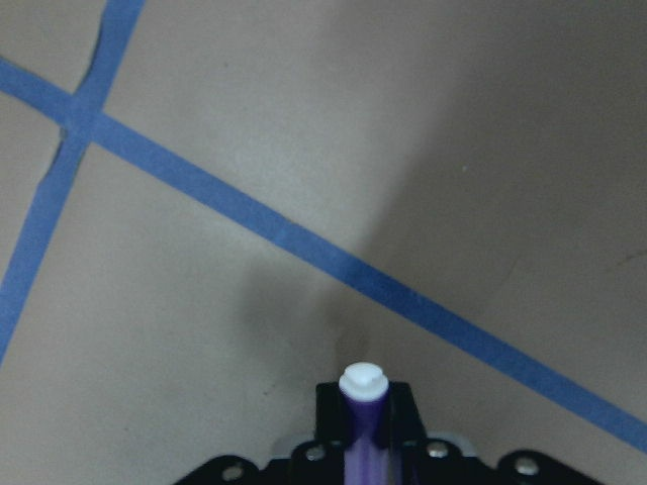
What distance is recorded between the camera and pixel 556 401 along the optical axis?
165 millimetres

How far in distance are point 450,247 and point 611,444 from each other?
0.097m

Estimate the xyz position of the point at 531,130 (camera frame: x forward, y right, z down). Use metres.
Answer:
(0.139, 0.061, -0.034)

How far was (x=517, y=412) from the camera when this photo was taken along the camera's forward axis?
0.167 meters

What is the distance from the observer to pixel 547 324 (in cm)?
15.7

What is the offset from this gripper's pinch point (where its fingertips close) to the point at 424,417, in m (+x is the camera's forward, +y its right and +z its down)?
(0.009, 0.023, 0.005)

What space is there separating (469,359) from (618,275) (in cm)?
5.5

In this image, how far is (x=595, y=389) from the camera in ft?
0.533

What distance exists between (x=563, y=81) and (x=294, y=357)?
12.2 centimetres

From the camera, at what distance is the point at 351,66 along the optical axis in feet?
0.449

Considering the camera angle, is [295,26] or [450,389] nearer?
[295,26]

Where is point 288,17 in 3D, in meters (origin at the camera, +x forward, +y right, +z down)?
(0.134, -0.011, -0.065)

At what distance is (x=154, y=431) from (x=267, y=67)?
138mm

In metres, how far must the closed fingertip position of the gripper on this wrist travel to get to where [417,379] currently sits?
0.022

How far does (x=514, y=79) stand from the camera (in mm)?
135

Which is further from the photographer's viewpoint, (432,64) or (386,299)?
(386,299)

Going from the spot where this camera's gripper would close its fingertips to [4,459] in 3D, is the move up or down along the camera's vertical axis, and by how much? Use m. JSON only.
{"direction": "down", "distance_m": 0.028}

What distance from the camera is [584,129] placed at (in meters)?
0.138

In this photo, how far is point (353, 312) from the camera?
0.159m

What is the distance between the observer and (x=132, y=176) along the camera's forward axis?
0.492ft

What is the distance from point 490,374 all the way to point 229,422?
0.316ft

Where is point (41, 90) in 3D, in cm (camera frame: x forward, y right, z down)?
(14.4, -8.7, -4.7)

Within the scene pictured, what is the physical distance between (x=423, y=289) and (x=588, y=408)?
0.245 ft

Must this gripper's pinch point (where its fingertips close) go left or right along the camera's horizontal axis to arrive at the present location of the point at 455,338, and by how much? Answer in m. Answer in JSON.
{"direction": "right", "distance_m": 0.032}
